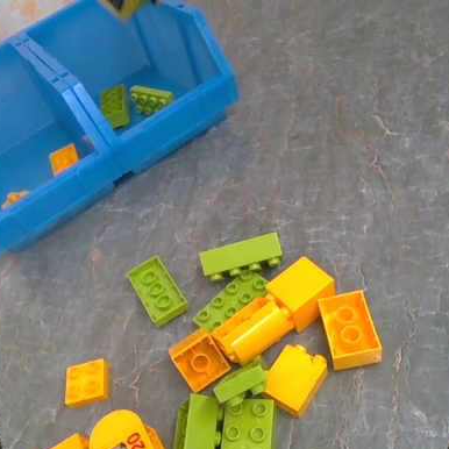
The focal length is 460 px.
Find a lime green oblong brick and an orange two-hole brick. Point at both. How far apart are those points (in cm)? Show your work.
Lime green oblong brick: at (163, 301), depth ≈ 38.2 cm
Orange two-hole brick: at (355, 343), depth ≈ 29.9 cm
Gap in the image plane ≈ 13.8 cm
Depth gap = 38.2 − 29.9 = 8.3 cm
Total distance = √(gap in the image plane² + depth gap²) = √(13.8² + 8.3²) = 16.1 cm
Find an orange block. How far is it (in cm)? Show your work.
Position in the image: (88, 377)
Opposite edges: (86, 363), (86, 404)
Size in the image = 404 − 363 = 41 px
Actual size ≈ 3.3 cm
Distance from the camera = focal length × actual size / size in the image = 460 × 3.3 / 41 = 37.0 cm
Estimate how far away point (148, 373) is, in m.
0.35
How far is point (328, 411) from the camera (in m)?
0.30
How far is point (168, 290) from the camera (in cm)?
38.8
